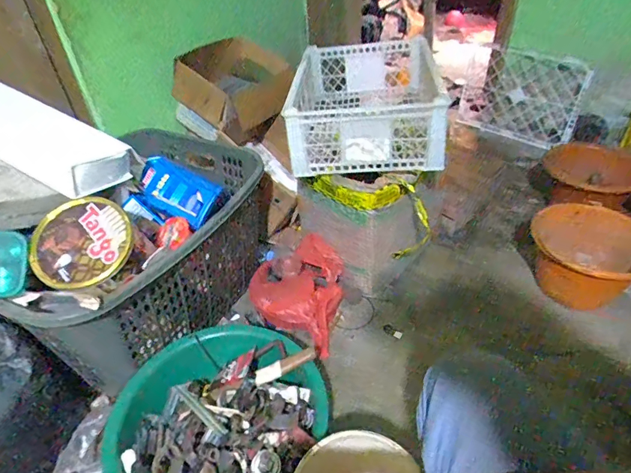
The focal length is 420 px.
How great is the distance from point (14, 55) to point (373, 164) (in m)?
0.776

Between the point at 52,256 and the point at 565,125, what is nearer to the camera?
the point at 52,256

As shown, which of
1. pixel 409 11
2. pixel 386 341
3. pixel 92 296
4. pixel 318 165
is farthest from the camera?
pixel 409 11

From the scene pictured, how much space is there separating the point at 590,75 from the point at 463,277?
664mm

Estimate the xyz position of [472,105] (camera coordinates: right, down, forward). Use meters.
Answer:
(0.594, -0.493, 1.585)

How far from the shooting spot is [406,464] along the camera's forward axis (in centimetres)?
59.1

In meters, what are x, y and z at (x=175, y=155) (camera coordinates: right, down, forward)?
(-0.354, -0.205, 1.058)

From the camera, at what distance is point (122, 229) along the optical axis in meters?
0.633

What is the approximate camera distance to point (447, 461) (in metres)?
0.429

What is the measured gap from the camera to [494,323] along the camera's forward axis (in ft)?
3.405

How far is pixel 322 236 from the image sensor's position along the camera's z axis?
0.985 metres

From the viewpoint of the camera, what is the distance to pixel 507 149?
1380mm

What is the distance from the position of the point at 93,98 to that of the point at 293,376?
31.09 inches

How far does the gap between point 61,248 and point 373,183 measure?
1.855 ft

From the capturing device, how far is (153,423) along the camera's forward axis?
0.703 m

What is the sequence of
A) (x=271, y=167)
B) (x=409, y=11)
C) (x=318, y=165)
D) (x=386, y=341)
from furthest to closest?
(x=409, y=11), (x=271, y=167), (x=386, y=341), (x=318, y=165)

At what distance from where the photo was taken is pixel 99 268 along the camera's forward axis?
613mm

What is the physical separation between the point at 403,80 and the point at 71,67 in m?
0.814

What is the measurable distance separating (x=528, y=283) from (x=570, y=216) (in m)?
0.179

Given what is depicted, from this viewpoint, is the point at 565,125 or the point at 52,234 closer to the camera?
the point at 52,234

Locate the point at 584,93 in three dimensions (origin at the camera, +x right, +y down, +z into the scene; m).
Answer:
(0.765, -0.408, 1.194)

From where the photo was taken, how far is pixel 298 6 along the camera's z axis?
976 millimetres

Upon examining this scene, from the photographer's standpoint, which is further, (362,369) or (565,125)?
(565,125)
